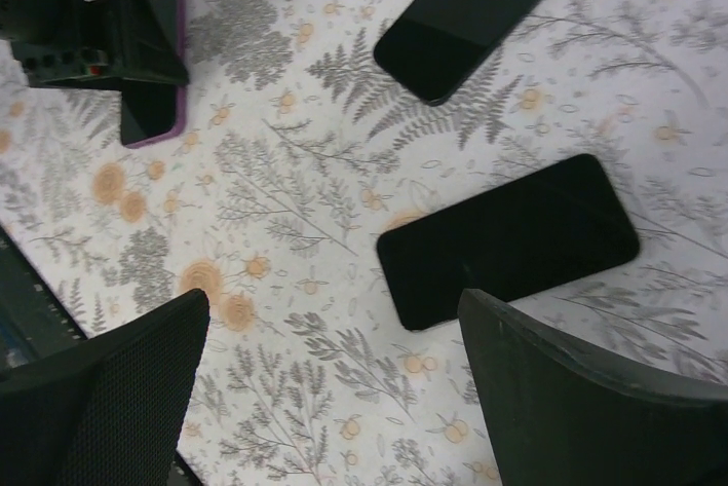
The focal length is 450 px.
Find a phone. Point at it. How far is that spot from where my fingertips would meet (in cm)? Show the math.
Where the fingertips would meet: pixel (334, 299), depth ≈ 14.9 cm
Phone: pixel (539, 233), depth ≈ 26.4 cm
Ahead = object depth - fingertip depth = 26.4 - 14.9 = 11.5 cm
Right of the fingertips ≈ 12.2 cm
Down from the fingertips ≈ -2.5 cm
Total distance = sqrt(ahead^2 + right^2 + down^2) = sqrt(11.5^2 + 12.2^2 + (-2.5)^2) = 17.0 cm
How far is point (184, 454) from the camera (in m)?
0.342
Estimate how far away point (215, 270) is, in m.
0.355
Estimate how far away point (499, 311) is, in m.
0.119
